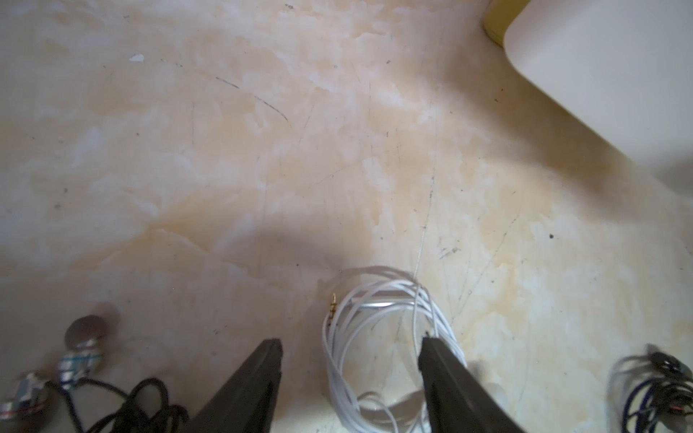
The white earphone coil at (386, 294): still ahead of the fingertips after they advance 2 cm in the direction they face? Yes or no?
yes
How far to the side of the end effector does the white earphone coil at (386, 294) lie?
Roughly 2.1 cm right for the white earphone coil at (386, 294).
